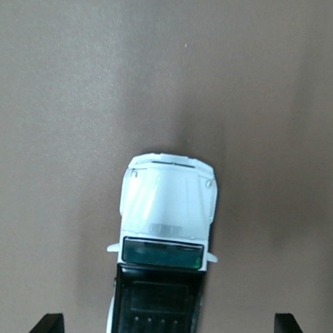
Q: Is the camera closer to the jeep @ (164, 236) than to the spot at (16, 276)?
A: Yes
Q: Depth to the spot at (80, 261), please. Answer in inches. Digits only.
A: 8.5
Q: So how far away from us is the spot at (286, 263) in this picture in inches? Digits only.
A: 8.5
